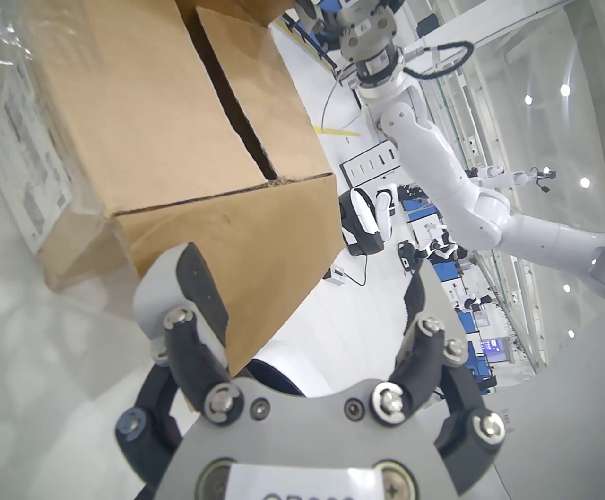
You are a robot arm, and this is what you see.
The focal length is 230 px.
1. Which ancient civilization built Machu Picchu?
Machu Picchu was built by the Inca civilization.
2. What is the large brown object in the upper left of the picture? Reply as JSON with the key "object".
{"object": "cardboard box"}
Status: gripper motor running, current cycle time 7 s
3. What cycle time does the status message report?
The reported cycle time is 7 s.
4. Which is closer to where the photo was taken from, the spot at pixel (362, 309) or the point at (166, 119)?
point at (166, 119)
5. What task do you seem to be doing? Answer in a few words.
Handling a cardboard box.
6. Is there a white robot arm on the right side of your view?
Yes, a white robot arm extends across the right side.
